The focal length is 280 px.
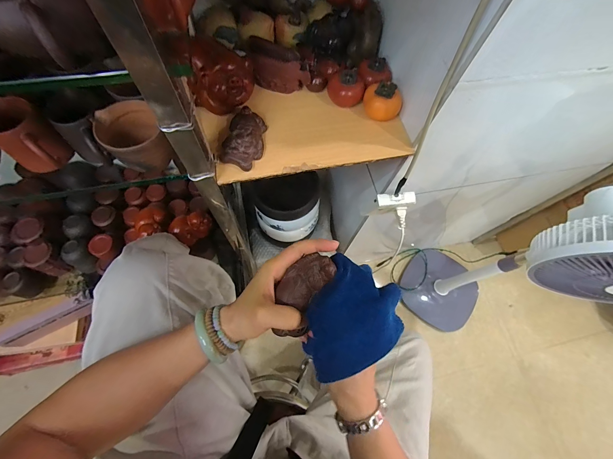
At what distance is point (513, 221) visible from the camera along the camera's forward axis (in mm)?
1021

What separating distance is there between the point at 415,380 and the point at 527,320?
0.893 m

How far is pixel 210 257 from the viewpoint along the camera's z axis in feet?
2.384

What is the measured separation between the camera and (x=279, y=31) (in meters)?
0.482

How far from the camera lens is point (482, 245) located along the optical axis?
120.2 cm

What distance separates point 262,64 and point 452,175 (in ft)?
2.488

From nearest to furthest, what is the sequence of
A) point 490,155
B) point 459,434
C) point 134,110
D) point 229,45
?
point 134,110 → point 229,45 → point 490,155 → point 459,434

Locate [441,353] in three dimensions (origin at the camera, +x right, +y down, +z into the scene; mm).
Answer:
(512, 472, 1054)

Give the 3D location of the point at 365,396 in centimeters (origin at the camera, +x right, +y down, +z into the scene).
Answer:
(5.5, 15.6, 26.0)

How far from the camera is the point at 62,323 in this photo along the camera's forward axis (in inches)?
28.78

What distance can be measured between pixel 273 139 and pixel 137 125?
194 millimetres

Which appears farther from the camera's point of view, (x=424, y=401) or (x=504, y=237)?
(x=504, y=237)

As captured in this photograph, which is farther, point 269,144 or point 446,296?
point 446,296

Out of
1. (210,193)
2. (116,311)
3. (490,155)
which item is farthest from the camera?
(490,155)

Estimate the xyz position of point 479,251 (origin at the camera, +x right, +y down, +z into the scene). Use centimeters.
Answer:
(75.2, 9.8, 120.7)

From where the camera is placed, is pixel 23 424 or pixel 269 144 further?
pixel 269 144

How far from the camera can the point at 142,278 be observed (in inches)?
13.90

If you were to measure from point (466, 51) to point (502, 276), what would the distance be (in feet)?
3.748

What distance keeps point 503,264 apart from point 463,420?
0.613 meters

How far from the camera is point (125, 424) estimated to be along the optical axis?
0.912 ft

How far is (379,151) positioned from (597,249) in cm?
35.8

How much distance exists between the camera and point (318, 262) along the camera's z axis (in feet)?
0.958

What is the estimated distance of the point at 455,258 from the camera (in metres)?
1.181
